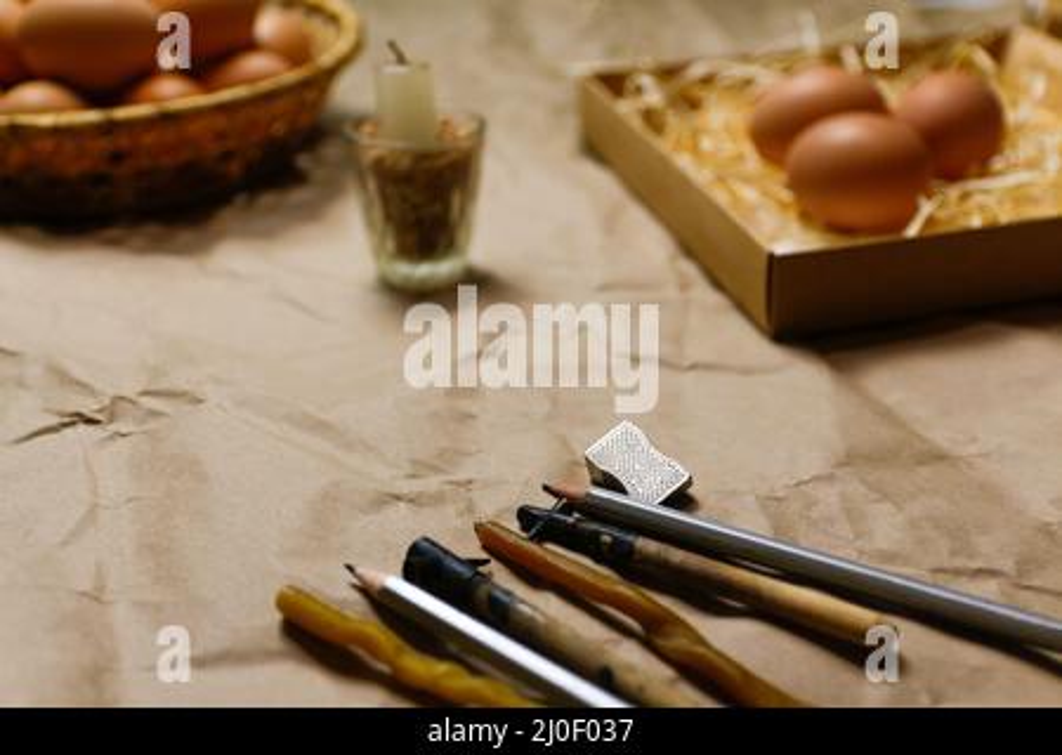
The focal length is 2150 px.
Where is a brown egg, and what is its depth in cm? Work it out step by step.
Pixel: (860, 171)
Endpoints: (787, 168), (928, 175)
Apparent size = √((928 - 787)² + (175 - 168)²) = 141 px
Actual size ≈ 5.0 cm
Distance = focal length · actual size / apparent size = 2150 · 5.0 / 141 = 76.2 cm
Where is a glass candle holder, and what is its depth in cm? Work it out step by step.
Pixel: (421, 201)
Endpoints: (414, 291), (442, 116)
Apparent size = √((442 - 414)² + (291 - 116)²) = 177 px
Actual size ≈ 6.2 cm
Distance = focal length · actual size / apparent size = 2150 · 6.2 / 177 = 75.3 cm
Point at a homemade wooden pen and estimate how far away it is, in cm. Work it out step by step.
Pixel: (702, 572)
Endpoints: (518, 515), (876, 624)
Apparent size = √((876 - 518)² + (624 - 515)²) = 374 px
Actual size ≈ 10.3 cm
Distance = focal length · actual size / apparent size = 2150 · 10.3 / 374 = 59.2 cm
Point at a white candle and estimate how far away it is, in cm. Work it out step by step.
Pixel: (407, 102)
Endpoints: (392, 48), (416, 145)
Apparent size = √((416 - 392)² + (145 - 48)²) = 100 px
Actual size ≈ 3.5 cm
Distance = focal length · actual size / apparent size = 2150 · 3.5 / 100 = 75.2 cm
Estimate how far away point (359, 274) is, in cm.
78.4
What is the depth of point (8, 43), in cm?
82.0
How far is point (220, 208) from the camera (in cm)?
84.0
